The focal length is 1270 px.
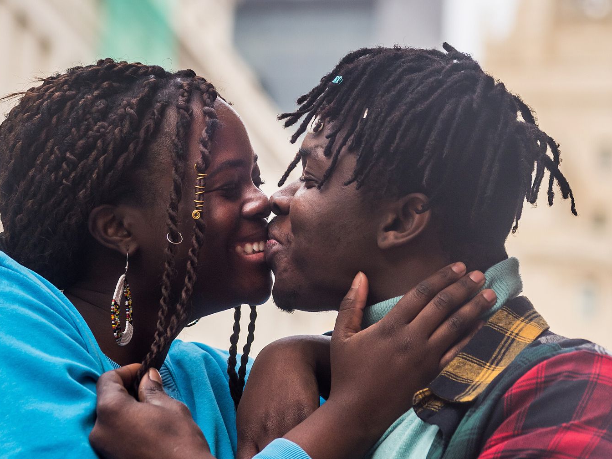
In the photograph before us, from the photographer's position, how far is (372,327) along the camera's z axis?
2724mm

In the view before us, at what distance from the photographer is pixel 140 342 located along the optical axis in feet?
10.2

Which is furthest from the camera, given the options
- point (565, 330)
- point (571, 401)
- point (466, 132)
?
point (565, 330)

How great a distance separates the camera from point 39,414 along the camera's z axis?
2428mm

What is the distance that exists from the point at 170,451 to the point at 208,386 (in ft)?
2.42

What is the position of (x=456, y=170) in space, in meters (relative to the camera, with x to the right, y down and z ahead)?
(0.34, -0.13, 2.86)

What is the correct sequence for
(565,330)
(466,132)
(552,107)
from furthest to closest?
(552,107) → (565,330) → (466,132)

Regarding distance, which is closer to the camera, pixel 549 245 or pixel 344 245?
pixel 344 245

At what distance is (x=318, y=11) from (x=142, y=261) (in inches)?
2583

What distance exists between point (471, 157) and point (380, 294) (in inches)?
14.7

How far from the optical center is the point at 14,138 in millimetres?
3077

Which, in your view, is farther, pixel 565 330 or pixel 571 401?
pixel 565 330

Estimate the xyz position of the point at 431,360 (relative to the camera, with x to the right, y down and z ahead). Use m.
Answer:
(0.26, 0.28, 2.67)

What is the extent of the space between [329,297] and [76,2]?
2281 cm

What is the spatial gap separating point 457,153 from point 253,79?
35183 millimetres

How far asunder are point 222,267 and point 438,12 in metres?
66.6

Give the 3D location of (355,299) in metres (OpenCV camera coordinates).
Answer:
(0.11, 0.16, 2.84)

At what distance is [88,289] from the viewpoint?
3.11 meters

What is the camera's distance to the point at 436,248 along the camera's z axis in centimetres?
286

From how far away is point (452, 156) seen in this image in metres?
2.85

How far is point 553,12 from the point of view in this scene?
71420 mm

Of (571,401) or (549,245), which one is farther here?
(549,245)

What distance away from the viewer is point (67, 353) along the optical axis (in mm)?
2628
